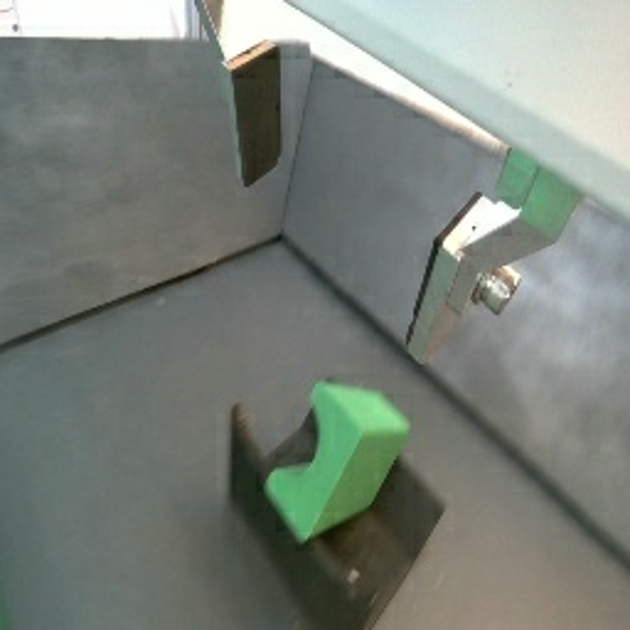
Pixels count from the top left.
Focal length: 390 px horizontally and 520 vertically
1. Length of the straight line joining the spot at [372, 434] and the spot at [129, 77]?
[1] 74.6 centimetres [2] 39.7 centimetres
[2]
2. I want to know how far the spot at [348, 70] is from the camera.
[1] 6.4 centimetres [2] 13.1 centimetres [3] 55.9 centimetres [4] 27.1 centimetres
[3]
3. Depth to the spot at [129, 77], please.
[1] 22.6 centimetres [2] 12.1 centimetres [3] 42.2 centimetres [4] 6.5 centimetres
[3]
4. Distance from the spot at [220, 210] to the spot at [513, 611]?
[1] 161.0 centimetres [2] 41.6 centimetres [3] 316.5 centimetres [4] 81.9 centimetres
[2]
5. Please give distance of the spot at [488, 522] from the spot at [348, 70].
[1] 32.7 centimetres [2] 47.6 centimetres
[2]
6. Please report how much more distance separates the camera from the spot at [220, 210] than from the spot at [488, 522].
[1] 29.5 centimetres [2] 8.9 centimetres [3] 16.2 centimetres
[3]
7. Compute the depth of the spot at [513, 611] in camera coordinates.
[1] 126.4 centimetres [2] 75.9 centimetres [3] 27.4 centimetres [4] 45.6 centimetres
[3]
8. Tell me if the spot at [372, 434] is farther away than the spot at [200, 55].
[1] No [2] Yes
[1]
